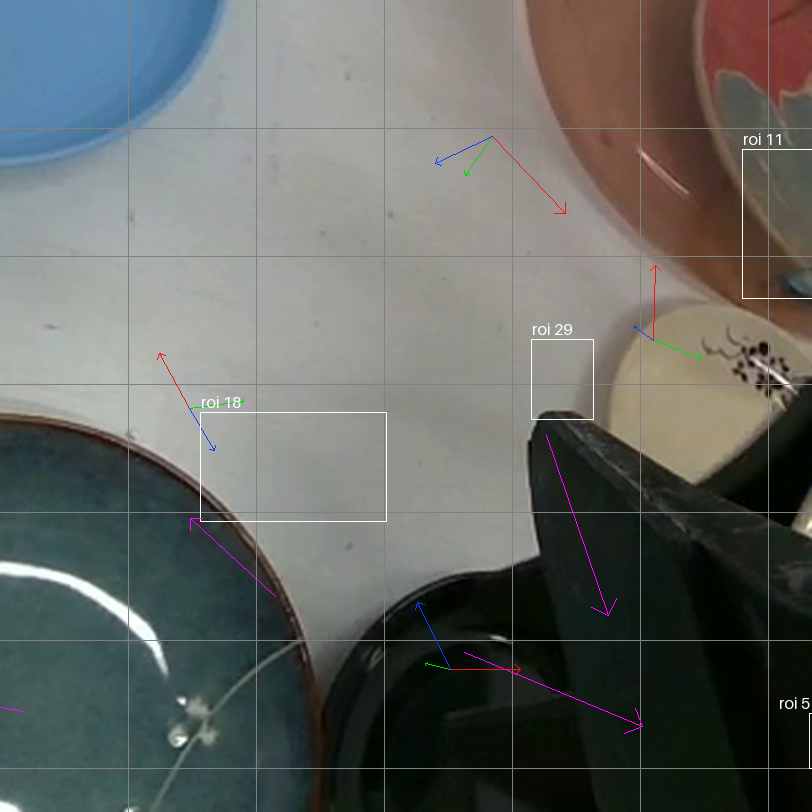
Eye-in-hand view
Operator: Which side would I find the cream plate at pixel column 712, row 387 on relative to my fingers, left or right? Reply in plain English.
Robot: The cream plate at pixel column 712, row 387? right.
